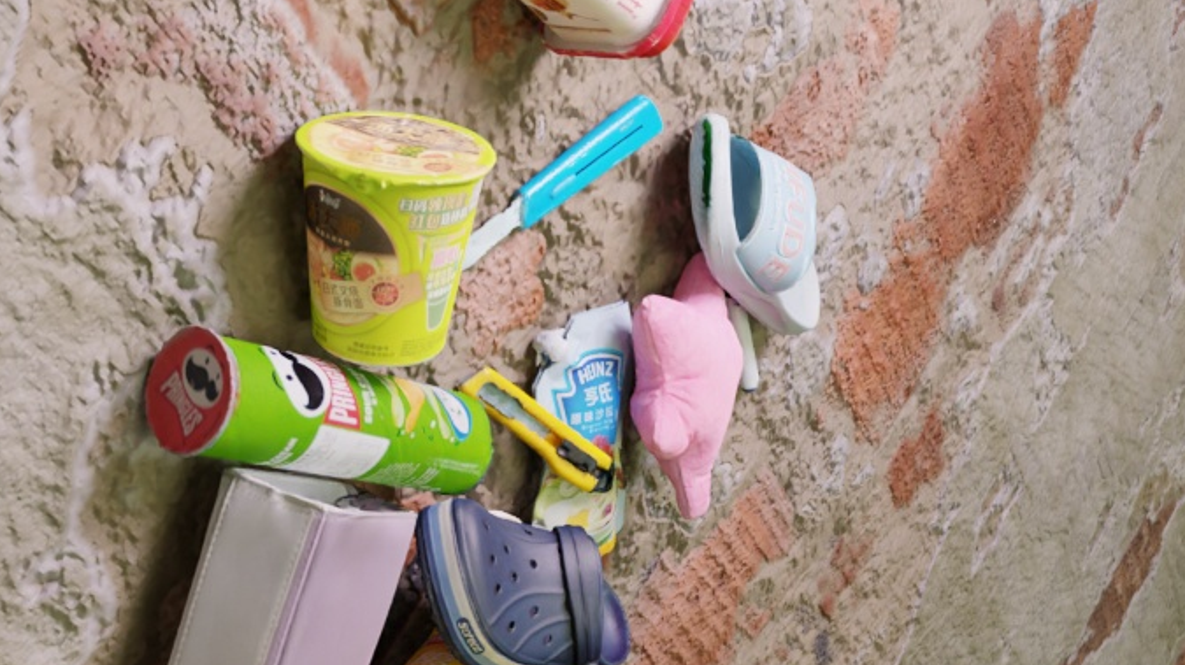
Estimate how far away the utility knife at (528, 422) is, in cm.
112.6
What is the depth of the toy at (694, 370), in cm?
119.8
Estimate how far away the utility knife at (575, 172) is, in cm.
107.6
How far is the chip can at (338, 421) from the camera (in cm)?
96.5
